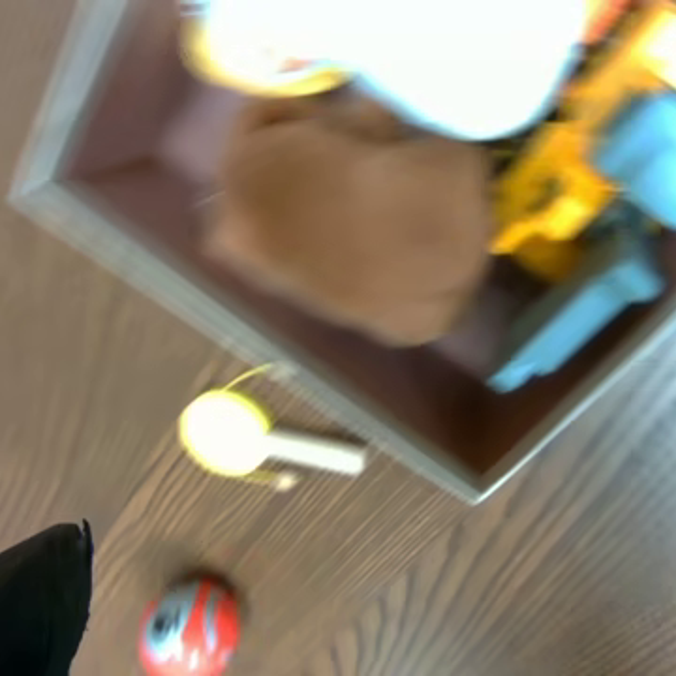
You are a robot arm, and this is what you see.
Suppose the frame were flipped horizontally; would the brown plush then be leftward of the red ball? Yes.
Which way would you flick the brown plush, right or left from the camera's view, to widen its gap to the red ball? Right.
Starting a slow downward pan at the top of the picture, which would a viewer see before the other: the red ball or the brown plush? The brown plush.
